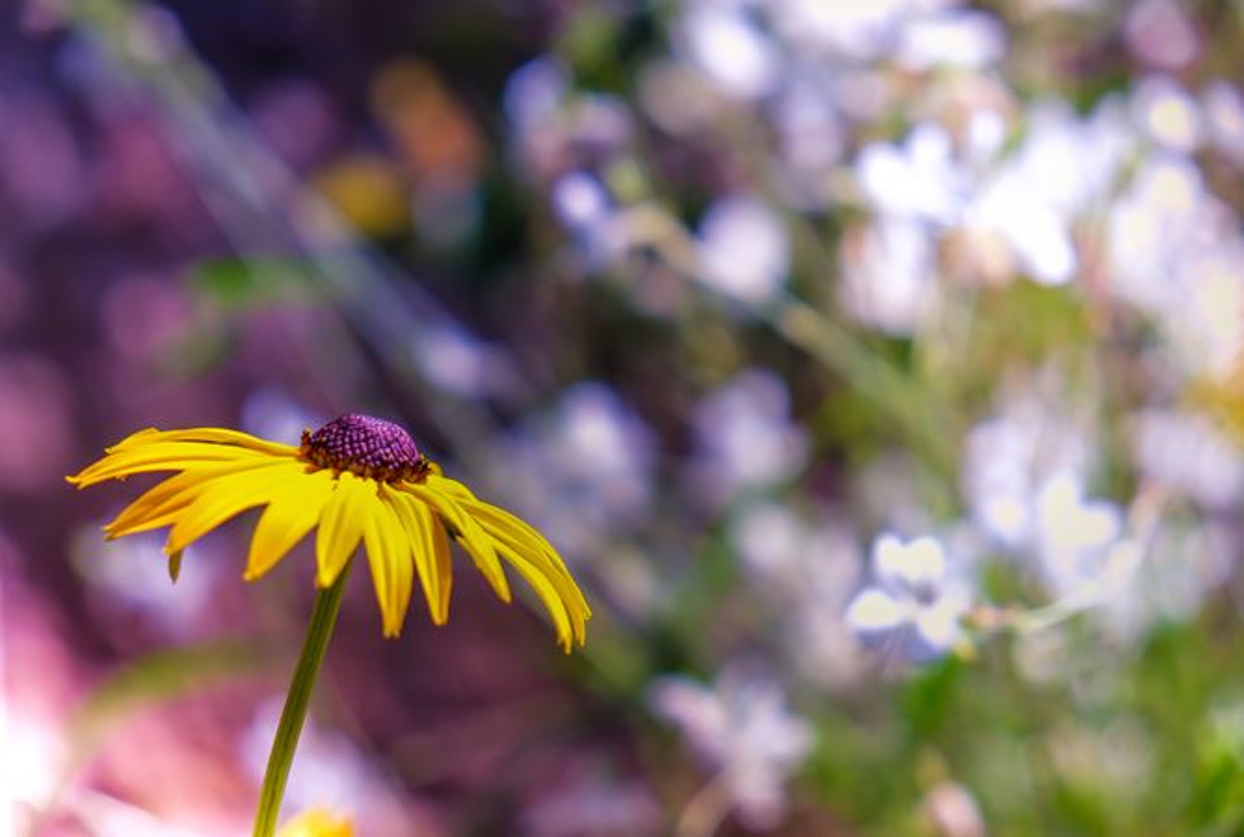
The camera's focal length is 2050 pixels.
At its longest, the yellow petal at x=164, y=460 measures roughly 0.032m.
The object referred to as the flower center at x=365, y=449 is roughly 0.019m long.
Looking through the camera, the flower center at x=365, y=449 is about 0.305m away.
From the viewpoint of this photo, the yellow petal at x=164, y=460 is 0.296m away.
